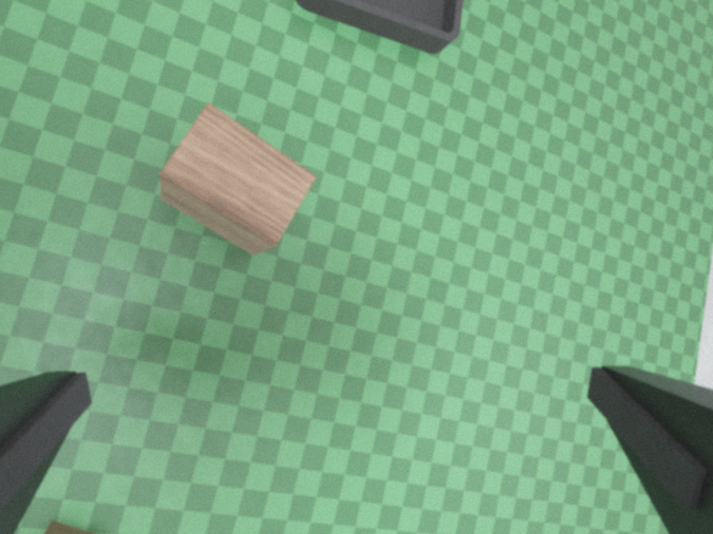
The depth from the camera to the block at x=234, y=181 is 8.7 in.
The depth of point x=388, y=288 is 12.4 in.
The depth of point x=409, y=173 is 12.8 in.
